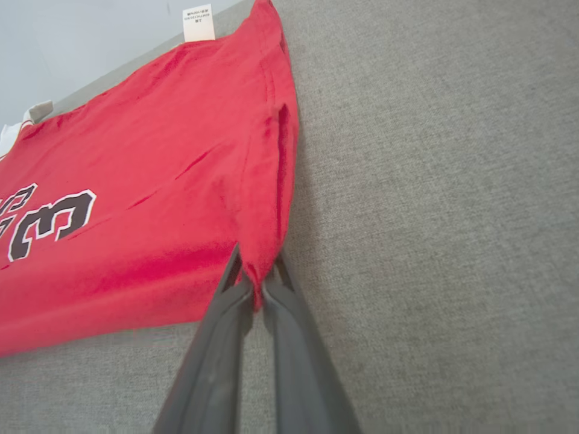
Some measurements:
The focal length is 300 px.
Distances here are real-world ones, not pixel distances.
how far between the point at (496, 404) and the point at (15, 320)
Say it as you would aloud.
twenty-three centimetres
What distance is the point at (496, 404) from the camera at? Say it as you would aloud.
nine centimetres
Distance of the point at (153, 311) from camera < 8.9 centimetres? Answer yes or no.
no
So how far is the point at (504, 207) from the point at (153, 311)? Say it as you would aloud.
fifteen centimetres
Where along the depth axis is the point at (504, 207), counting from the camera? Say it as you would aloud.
eleven centimetres
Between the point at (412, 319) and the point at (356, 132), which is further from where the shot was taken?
the point at (356, 132)
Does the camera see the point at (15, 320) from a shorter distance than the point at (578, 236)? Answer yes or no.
no
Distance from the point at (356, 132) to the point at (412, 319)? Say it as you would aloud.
nine centimetres
